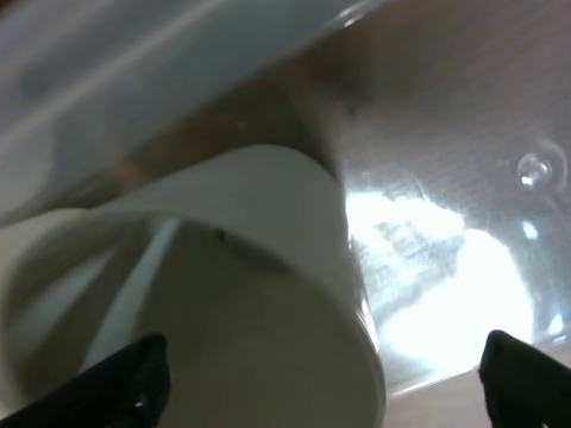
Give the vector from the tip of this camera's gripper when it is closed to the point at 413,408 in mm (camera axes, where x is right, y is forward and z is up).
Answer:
(59, 100, -67)

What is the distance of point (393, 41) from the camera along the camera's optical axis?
0.127 meters

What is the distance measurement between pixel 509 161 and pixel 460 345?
0.295 feet

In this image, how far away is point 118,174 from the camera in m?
0.159

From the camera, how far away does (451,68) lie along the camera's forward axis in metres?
0.128

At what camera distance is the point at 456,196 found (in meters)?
0.146

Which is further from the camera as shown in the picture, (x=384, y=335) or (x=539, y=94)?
(x=384, y=335)

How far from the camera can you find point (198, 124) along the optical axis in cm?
14.7

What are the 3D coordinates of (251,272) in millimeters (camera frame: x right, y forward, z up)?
(-14, 161, -24)

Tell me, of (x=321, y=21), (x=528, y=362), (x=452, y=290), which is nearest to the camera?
(x=528, y=362)

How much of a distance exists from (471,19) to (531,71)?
28mm

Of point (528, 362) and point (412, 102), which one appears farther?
point (412, 102)

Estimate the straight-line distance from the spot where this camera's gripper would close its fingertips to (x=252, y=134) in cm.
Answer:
8.3

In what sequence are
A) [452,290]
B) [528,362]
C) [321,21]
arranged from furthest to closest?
1. [452,290]
2. [321,21]
3. [528,362]

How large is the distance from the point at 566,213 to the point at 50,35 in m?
0.203

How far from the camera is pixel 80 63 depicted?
143 mm

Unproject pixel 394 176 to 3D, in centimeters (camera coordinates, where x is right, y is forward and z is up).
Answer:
(4.2, 14.6, 1.4)

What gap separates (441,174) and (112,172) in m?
0.129

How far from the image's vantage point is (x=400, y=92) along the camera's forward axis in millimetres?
133

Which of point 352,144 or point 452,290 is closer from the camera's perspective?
point 352,144

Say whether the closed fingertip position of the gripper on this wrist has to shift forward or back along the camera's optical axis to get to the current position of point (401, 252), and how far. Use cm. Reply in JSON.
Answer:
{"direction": "forward", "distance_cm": 6.4}

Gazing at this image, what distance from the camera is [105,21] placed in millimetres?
137

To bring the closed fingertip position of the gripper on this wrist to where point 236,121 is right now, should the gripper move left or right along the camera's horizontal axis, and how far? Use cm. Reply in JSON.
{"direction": "left", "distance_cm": 2.5}

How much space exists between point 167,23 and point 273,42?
36 millimetres

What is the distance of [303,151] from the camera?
0.479 feet

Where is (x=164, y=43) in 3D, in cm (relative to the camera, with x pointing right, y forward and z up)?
(-4.1, 13.7, 5.9)
